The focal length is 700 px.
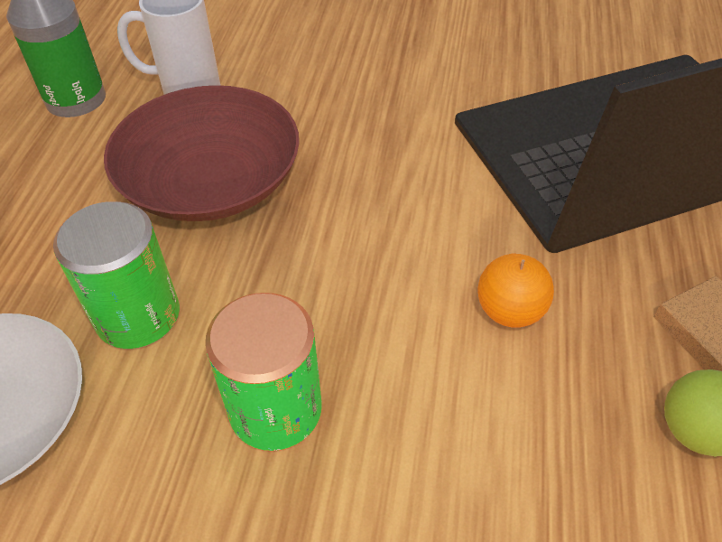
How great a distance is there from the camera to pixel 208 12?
0.93 meters

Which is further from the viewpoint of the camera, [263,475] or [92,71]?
[92,71]

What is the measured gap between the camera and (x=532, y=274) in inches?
22.57

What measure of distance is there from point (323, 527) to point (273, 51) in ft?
1.95

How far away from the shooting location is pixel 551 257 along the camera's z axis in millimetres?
659

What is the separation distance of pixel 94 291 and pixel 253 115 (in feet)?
0.98

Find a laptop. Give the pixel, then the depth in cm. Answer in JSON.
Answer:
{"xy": [625, 158], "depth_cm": 56.7}

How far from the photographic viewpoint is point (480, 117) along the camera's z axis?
2.528 feet

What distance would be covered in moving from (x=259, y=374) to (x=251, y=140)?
365mm

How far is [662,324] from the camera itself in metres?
0.61

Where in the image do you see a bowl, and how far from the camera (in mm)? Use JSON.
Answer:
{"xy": [201, 152], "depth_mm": 751}

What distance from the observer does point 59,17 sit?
71.7 cm

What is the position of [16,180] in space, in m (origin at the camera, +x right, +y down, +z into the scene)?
(-0.359, -0.095, 0.732)

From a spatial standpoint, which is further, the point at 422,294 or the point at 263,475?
the point at 422,294

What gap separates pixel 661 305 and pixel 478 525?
24.9 cm

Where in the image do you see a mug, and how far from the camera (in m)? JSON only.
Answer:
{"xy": [174, 42], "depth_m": 0.740}

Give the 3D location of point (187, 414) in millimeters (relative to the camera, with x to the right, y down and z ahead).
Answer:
(-139, 114, 560)

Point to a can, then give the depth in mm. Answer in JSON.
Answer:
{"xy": [266, 369], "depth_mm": 457}

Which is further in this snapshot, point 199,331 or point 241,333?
point 199,331

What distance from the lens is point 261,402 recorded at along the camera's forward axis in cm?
47.6

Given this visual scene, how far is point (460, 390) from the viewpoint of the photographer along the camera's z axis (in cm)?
57.1
